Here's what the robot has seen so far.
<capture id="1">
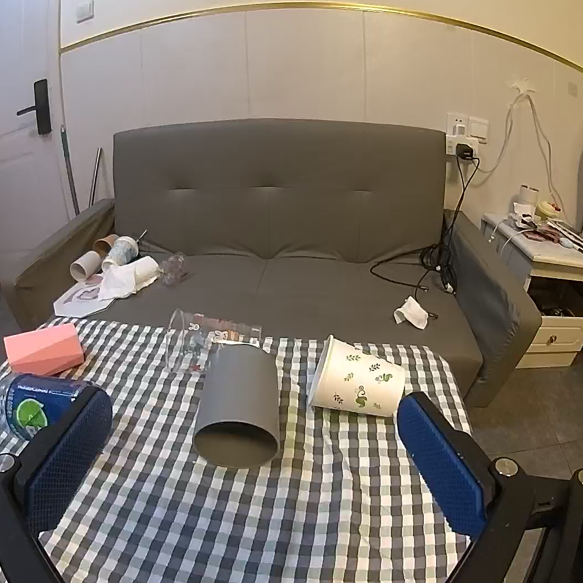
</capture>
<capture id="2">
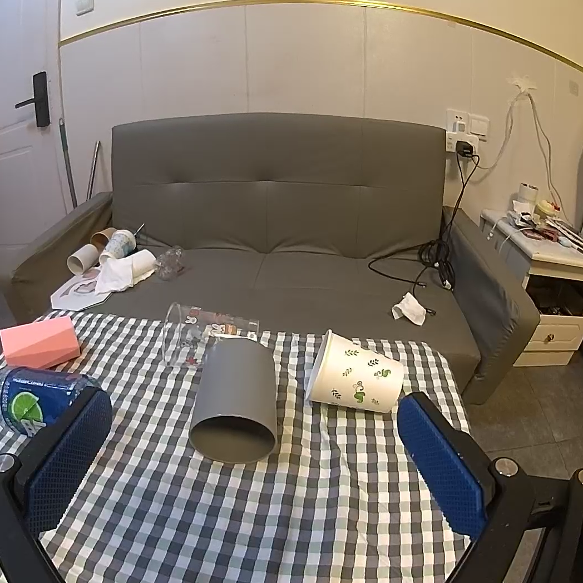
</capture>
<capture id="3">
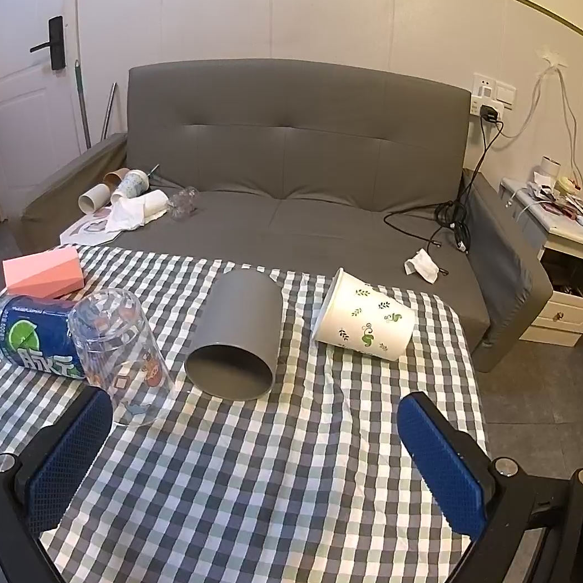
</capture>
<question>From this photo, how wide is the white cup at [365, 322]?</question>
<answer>2.2 inches</answer>
